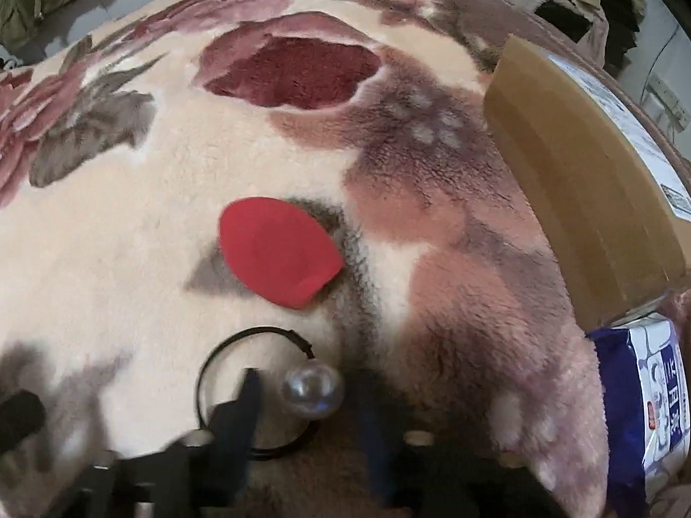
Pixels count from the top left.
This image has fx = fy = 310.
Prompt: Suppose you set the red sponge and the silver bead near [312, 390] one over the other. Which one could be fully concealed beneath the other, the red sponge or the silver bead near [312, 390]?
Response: the silver bead

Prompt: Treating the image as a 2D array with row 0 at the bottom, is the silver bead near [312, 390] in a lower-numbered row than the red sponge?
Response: yes

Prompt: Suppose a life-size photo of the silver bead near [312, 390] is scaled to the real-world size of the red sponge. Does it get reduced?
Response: no

